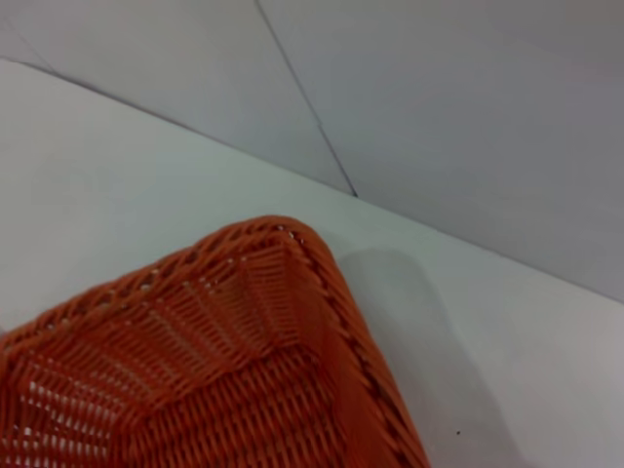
**Question:** What's the distance from my viewpoint to the surface at (76, 181) (cm)? Reply in plain English.
**Answer:** The surface at (76, 181) sits about 52.9 centimeters away.

**Question:** Estimate how far from the lens the surface at (282, 194) is. Measure in cm. Reply in plain English.
**Answer:** 43.9 centimeters from the camera.

**Question:** Find the distance between the surface at (7, 137) and the camera. Measure in cm. Reply in plain English.
**Answer:** The camera is 59.9 centimeters from the surface at (7, 137).

